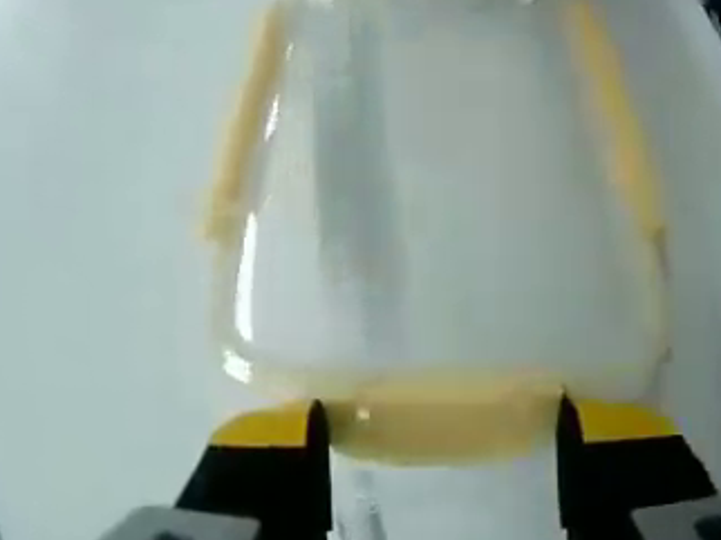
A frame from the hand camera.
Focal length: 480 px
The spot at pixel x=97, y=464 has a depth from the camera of 0.24 meters.
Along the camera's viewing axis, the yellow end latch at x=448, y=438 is 0.12 meters out.
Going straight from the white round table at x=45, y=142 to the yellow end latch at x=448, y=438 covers 0.33 meters.
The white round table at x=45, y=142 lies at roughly 0.29 meters from the camera.
